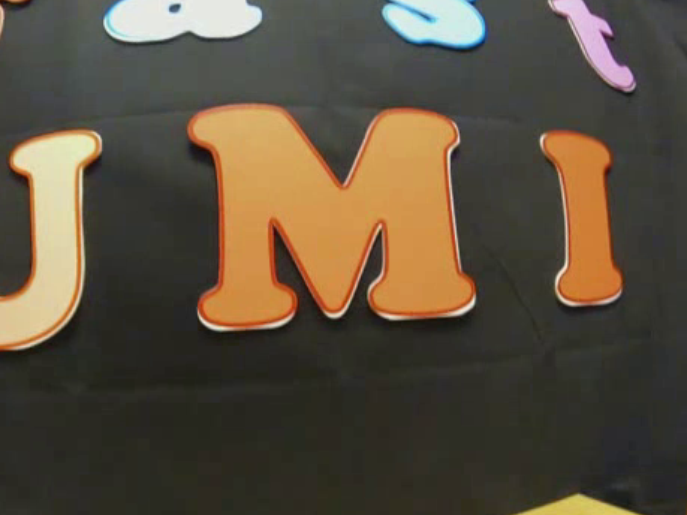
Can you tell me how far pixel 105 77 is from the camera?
58.0cm

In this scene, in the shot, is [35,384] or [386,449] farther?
[386,449]

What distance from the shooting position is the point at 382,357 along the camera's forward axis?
0.639 m

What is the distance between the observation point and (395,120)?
0.683 meters

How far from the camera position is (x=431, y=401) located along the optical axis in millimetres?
653

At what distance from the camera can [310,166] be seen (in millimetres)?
635

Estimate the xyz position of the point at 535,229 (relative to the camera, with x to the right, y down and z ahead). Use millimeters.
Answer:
(310, -59, 727)

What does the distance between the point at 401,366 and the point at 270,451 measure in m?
0.223

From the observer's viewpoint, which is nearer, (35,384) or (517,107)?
(35,384)

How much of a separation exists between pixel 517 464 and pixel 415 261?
40.8 centimetres

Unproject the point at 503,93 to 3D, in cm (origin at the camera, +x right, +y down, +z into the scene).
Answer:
(29.1, -32.5, 76.0)

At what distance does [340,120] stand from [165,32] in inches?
11.82

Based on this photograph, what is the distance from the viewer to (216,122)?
60.8 cm

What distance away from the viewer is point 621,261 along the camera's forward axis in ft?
2.558

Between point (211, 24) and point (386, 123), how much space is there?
309mm

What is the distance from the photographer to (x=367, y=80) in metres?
0.685

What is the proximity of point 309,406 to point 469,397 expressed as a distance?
0.247 metres

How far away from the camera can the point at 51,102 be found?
1.819ft

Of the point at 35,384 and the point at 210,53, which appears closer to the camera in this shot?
the point at 35,384

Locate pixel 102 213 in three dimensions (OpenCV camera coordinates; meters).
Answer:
(-0.303, -0.073, 0.556)

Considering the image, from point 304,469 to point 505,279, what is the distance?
429 millimetres
